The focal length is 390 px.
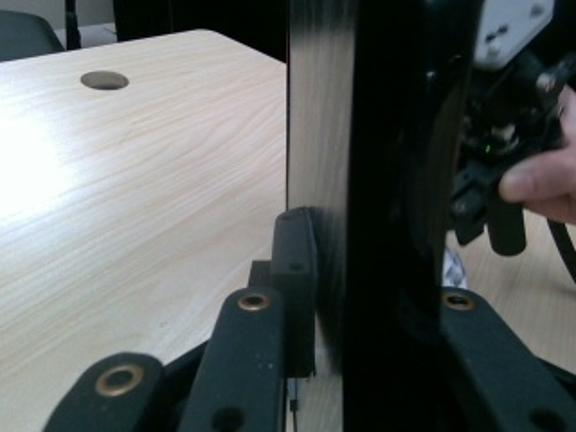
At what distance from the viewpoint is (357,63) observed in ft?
0.16

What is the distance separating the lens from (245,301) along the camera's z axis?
7.6 centimetres

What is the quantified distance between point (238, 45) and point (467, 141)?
19.16 inches

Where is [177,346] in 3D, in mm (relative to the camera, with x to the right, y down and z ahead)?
(-64, 76, 227)

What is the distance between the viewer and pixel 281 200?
1.138 feet

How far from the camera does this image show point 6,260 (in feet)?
0.81

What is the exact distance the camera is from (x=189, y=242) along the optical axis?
0.29 metres

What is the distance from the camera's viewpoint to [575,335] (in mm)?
293

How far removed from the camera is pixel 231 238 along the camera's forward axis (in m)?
0.30

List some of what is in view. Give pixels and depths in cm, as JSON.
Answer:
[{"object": "tray", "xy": [380, 180], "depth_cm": 5.4}]

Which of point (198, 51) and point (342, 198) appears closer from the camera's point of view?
point (342, 198)

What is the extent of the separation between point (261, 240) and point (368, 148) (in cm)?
25.6

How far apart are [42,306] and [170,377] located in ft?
0.67

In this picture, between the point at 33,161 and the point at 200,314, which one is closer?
the point at 200,314

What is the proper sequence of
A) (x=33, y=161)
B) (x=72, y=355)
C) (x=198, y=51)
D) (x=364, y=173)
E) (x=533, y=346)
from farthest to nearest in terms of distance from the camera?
1. (x=198, y=51)
2. (x=33, y=161)
3. (x=533, y=346)
4. (x=72, y=355)
5. (x=364, y=173)

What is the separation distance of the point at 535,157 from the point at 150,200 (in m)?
0.26

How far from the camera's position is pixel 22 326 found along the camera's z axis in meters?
0.22

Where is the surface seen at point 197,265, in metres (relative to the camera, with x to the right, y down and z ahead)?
(-0.063, 0.035, 0.274)
